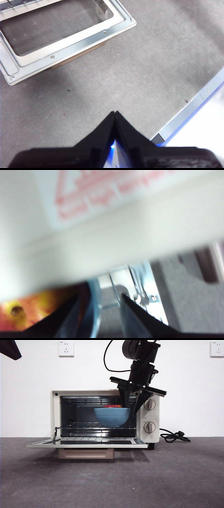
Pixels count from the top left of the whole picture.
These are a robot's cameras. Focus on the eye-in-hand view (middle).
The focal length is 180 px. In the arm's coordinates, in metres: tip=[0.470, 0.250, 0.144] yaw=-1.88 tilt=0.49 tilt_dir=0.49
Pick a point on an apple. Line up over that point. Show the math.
Apple: pixel (15, 313)
Going straight down, the gripper lands at: (101, 298)
Offset right in the image ~ -0.054 m
Offset up in the image ~ -0.011 m
Image right, in the arm's axes = (cos(yaw), sin(yaw)) = (cos(-1.88), sin(-1.88)) = (-0.304, -0.953)
Image up, in the arm's axes = (-sin(yaw), cos(yaw)) = (0.953, -0.304)
Move = offset right * image right + offset up * image up = -0.054 * (-0.304, -0.953) + (-0.011) * (0.953, -0.304) = (0.006, 0.055) m
Target = tip + move = (0.470, 0.250) + (0.006, 0.055) = (0.476, 0.305) m
Length of the move = sqrt(0.006**2 + 0.055**2) = 0.055 m
Already lined up (within 0.02 m)? 0.055 >= 0.02, so no
